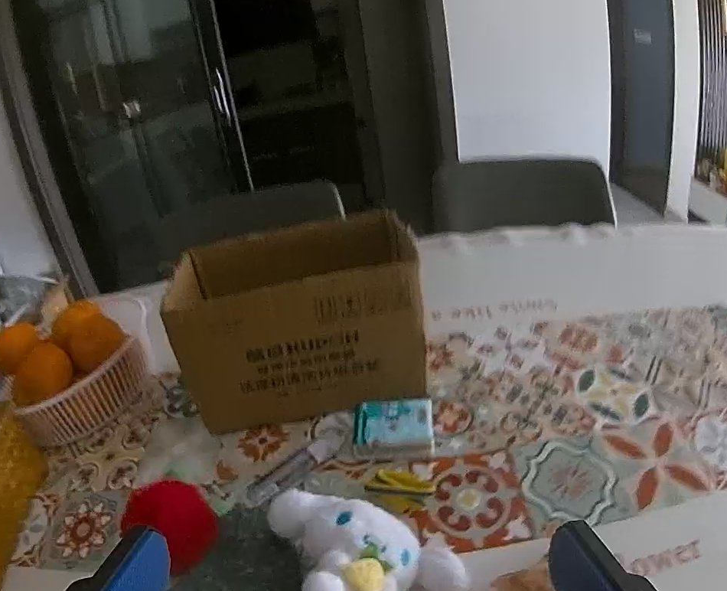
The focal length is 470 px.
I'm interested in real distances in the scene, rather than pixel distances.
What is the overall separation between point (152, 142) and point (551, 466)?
168.1 centimetres

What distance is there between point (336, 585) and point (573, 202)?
2.700ft

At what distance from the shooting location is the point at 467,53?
137.7 cm

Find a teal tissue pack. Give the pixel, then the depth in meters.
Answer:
[395,424], 0.402 meters

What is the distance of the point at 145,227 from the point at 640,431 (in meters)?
1.788

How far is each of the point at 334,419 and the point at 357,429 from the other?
5.5cm

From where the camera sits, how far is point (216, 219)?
0.822m

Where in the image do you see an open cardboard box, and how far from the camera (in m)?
(301,321), 0.401 m

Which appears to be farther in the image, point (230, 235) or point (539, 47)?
point (539, 47)

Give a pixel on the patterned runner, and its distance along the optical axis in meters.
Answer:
[619, 416], 0.405 meters

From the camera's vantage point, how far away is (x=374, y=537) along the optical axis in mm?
273

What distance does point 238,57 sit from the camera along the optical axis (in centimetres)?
162.5

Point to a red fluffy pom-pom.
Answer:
[169,525]

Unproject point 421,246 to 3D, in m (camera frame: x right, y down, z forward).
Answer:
(0.096, -0.083, 0.787)

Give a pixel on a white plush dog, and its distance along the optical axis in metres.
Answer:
[359, 554], 0.263 metres

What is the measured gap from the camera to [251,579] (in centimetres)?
27.9

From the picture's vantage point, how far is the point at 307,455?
1.304ft

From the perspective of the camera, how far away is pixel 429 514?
0.345m

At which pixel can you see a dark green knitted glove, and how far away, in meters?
(233, 581), 0.277 meters

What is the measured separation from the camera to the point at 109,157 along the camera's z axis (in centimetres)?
156.6

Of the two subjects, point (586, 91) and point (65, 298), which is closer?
point (586, 91)

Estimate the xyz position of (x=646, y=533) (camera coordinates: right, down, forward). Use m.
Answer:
(0.229, 0.176, 0.290)

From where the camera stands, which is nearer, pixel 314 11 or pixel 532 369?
pixel 532 369
